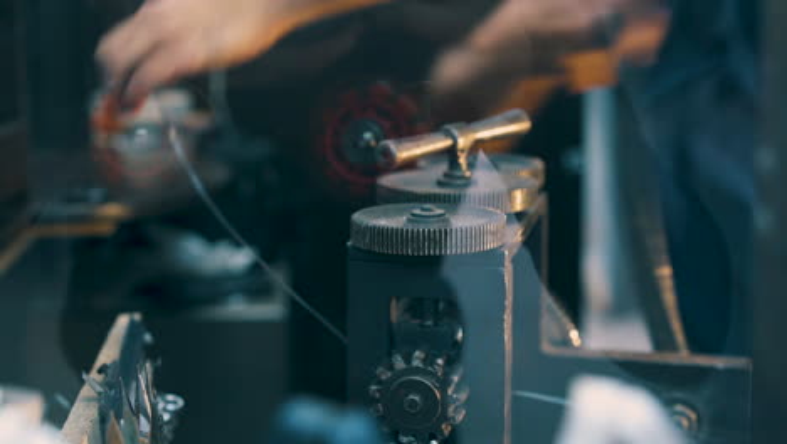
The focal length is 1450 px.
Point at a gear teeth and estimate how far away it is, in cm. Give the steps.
Location: (427, 234)
Opposite edges: (350, 231), (505, 229)
Span in pixels = sqrt((505 - 350)^2 + (231 - 229)^2) = 155 px
Real span: about 6.0 cm
Distance = focal length * real span / span in pixels = 1450 * 6.0 / 155 = 56.1 cm
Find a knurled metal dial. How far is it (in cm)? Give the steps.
Location: (459, 195)
Opposite edges: (377, 185), (537, 194)
Span in pixels = sqrt((537 - 377)^2 + (194 - 185)^2) = 160 px
Real span: about 6.9 cm
Distance = focal length * real span / span in pixels = 1450 * 6.9 / 160 = 62.5 cm
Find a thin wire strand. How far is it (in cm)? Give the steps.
Location: (236, 234)
Opposite edges: (158, 106), (345, 345)
Span in pixels = sqrt((345 - 158)^2 + (345 - 106)^2) = 303 px
Real span: about 15.9 cm
Distance = focal length * real span / span in pixels = 1450 * 15.9 / 303 = 76.1 cm
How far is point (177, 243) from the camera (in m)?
0.934
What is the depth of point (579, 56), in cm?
73.6
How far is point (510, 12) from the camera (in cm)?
71.8
